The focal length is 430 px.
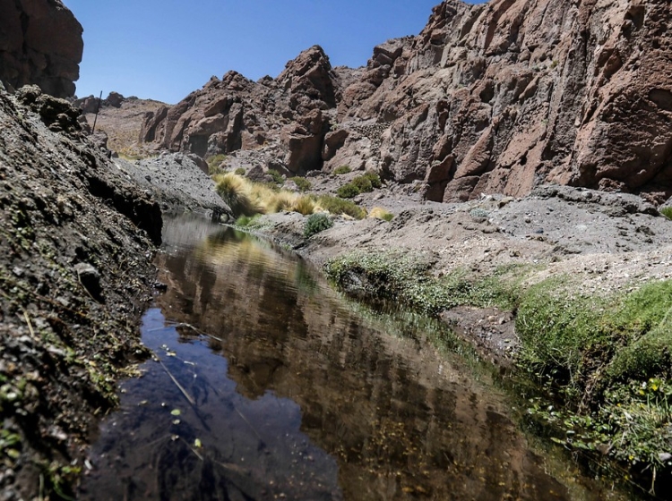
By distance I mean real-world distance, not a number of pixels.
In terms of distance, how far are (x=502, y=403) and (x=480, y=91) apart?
36.9 meters

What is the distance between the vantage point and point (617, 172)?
19828mm

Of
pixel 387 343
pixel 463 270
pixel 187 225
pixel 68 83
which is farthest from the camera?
pixel 68 83

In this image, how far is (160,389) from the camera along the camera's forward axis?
4.11 m

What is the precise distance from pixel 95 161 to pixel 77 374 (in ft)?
31.1

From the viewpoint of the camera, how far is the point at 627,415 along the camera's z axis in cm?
458

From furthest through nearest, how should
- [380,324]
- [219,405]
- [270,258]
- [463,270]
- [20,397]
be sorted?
[270,258]
[463,270]
[380,324]
[219,405]
[20,397]

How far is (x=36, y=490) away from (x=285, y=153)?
6324cm

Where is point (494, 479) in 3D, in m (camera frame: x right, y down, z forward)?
(1.45, 2.10, 3.94)

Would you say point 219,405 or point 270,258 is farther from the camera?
point 270,258

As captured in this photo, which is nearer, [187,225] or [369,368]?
[369,368]

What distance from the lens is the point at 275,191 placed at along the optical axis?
148ft

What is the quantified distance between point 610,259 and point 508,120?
26202mm

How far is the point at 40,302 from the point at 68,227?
2.55 meters

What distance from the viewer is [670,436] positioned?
415 centimetres

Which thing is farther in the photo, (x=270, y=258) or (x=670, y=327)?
(x=270, y=258)

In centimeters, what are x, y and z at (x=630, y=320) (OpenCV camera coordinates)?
(416, 99, 608)

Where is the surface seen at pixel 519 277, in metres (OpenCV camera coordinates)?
(4.48, 0.67, 10.52)

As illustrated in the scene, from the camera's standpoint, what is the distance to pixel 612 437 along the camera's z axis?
4.88 metres

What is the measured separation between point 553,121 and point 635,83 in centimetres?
541

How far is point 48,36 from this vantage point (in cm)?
5003

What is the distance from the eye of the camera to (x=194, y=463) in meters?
3.18

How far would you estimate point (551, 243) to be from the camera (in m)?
14.0
